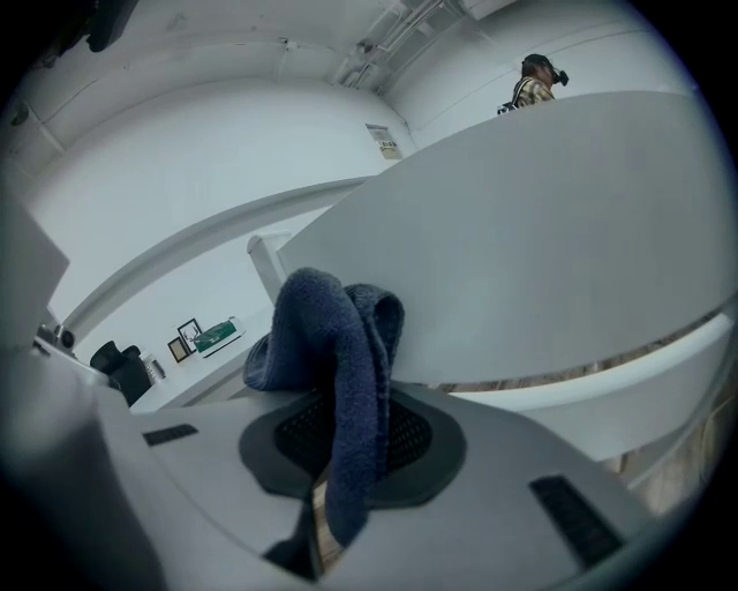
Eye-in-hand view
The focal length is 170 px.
- ok so the surface at (344, 192) and the surface at (208, 269), which one is further away from the camera in this shot
- the surface at (344, 192)
- Measure the surface at (344, 192) to the surface at (236, 330), straight line. Measure in cm. No need to be exact. Say it as you would aloud.
- one hundred fifty-eight centimetres
- What distance is the surface at (240, 166) from the camera at (cm)? No need to be exact. Say it as you would aloud.
- ninety-five centimetres
- camera distance: the surface at (225, 253) less than the surface at (236, 330)? (yes/no)
- no
- Where along the depth axis is the surface at (270, 147), counting from the camera (cm)? No need to be exact. Say it as you would aloud.
- one hundred six centimetres
- Estimate the distance that separates the surface at (270, 147) and the surface at (240, 166). Measure in cm. No need to be exact. Say it as you would aloud.
- thirty-two centimetres
- How far off is the surface at (256, 179) from whoever took this picture (cm)? No need to be exact. Say it as you would aloud.
- one hundred two centimetres
